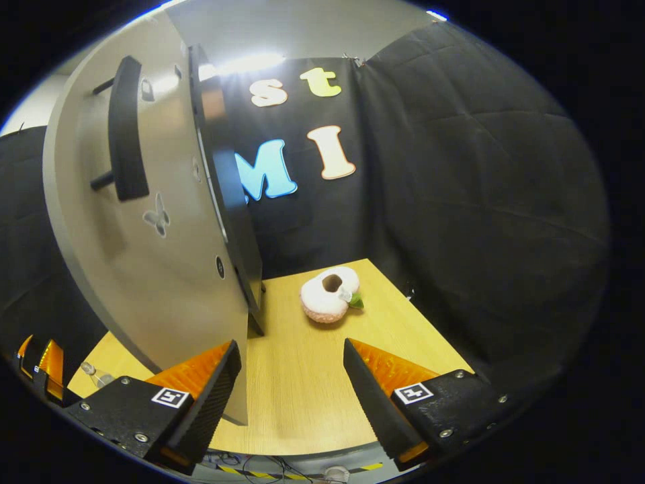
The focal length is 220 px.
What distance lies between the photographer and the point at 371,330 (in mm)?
526

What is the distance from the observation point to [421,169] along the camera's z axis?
2.433ft

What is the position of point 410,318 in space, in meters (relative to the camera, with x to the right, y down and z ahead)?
(0.258, 0.241, 0.546)

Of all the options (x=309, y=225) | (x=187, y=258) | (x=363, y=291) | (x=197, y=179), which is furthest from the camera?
(x=309, y=225)

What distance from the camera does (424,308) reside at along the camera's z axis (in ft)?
2.912

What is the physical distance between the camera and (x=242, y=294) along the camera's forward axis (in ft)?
1.445

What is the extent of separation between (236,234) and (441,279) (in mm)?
791

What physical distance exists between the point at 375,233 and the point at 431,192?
14.27 inches

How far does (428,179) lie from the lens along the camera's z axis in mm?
732

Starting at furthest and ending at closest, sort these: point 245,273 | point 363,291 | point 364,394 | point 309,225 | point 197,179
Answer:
point 309,225 → point 363,291 → point 245,273 → point 197,179 → point 364,394

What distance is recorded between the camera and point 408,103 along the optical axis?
2.131 feet

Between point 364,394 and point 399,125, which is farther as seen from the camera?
point 399,125

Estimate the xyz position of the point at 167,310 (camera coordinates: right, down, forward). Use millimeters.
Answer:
(-129, 66, 139)

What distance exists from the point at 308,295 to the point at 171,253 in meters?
0.428

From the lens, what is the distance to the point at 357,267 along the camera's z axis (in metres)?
0.833

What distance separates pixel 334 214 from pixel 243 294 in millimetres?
602

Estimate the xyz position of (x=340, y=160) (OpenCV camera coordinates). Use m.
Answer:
(0.094, -0.417, 0.911)

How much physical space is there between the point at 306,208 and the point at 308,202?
0.105 feet

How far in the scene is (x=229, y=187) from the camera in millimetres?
447

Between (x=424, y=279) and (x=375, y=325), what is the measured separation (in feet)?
1.479

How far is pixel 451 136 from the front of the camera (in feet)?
1.870

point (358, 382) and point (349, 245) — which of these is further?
point (349, 245)
